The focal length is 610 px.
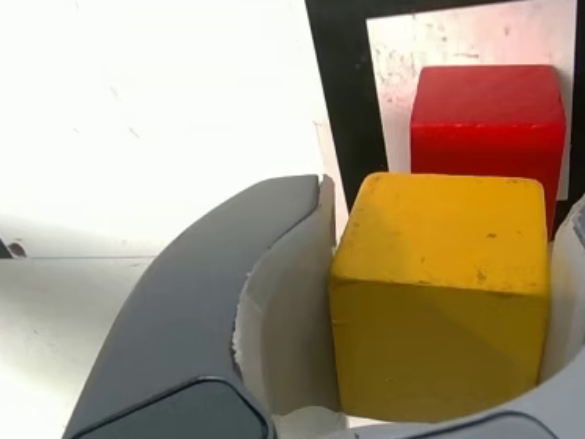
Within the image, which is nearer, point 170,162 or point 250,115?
point 250,115

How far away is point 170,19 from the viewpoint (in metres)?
0.21

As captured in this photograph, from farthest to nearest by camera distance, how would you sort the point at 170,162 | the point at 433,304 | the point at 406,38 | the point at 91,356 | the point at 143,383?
the point at 91,356 > the point at 170,162 > the point at 406,38 > the point at 433,304 > the point at 143,383

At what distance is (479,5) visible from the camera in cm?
17.9

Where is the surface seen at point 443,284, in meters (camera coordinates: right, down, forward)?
(0.025, 0.011, 0.101)

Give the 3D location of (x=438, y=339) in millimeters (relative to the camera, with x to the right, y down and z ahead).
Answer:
(26, 21, 106)

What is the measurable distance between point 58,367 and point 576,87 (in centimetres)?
29.9

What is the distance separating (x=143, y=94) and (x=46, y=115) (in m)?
0.04

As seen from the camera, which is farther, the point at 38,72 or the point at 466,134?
the point at 38,72

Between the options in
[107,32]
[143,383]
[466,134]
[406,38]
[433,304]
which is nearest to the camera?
[143,383]

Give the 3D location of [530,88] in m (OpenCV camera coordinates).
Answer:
(0.068, -0.037, 0.171)

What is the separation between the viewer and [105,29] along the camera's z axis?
8.49 inches

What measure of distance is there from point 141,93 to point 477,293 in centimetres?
16.4

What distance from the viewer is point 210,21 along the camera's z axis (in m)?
0.20

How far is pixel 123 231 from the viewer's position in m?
0.27

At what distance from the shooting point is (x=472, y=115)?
163mm

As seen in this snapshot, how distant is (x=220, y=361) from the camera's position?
0.08 metres

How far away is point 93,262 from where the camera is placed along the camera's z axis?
288 mm

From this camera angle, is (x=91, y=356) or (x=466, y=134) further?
(x=91, y=356)

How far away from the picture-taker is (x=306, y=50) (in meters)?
0.20

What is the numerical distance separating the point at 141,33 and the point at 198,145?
0.04 metres

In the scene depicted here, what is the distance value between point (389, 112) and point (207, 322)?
0.14 metres

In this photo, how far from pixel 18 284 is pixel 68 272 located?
3.5cm
